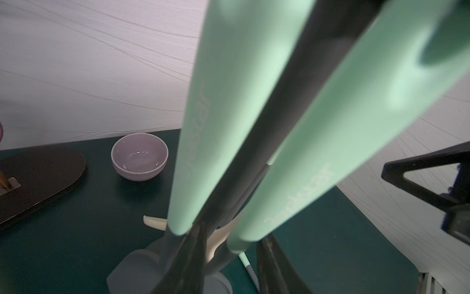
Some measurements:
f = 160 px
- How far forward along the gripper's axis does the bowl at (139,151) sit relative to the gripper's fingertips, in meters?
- About 0.290 meters.
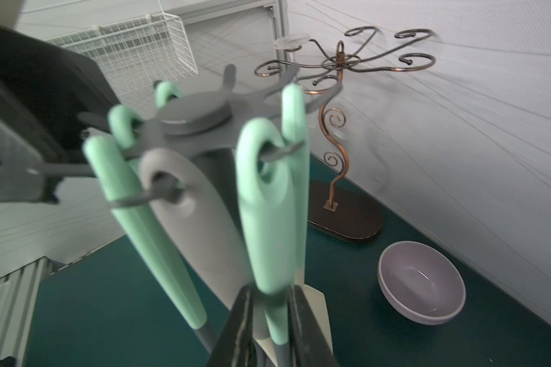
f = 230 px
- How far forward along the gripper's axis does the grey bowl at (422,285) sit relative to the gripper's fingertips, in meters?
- About 0.212 meters.
